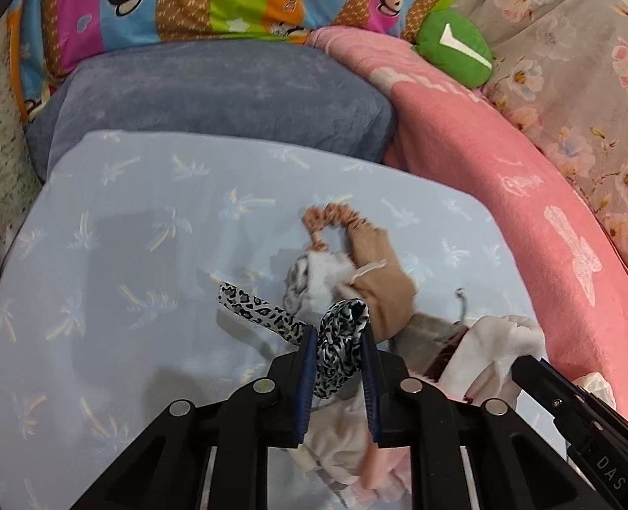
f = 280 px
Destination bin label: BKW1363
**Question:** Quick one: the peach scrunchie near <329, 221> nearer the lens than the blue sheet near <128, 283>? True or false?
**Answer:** false

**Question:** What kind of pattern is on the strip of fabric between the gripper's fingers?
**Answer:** Black-and-white leopard print

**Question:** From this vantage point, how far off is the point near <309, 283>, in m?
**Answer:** Its depth is about 0.197 metres.

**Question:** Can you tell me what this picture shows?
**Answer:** A black robotic gripper holds a patterned fabric band above a pale blue surface with a pile of small cloth items, surrounded by colorful bedding and cushions.

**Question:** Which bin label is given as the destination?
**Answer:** The destination bin label is BKW1363.

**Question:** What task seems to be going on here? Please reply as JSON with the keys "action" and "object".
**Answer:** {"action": "picking up from a pile", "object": "black-and-white patterned fabric band"}

